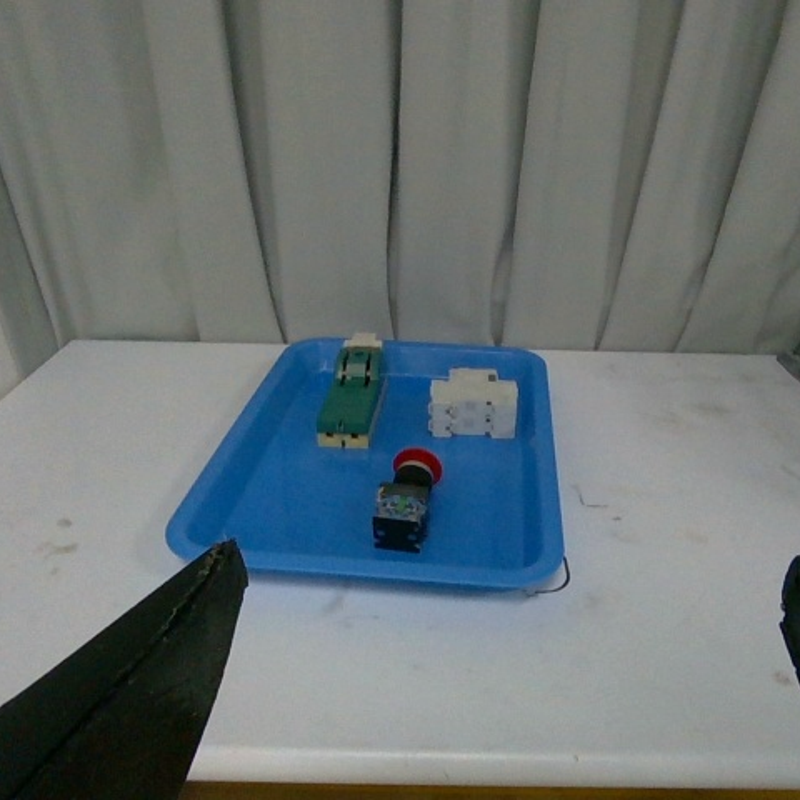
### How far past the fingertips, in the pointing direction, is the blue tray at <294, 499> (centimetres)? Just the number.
33.0

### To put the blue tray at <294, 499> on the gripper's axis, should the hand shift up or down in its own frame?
down

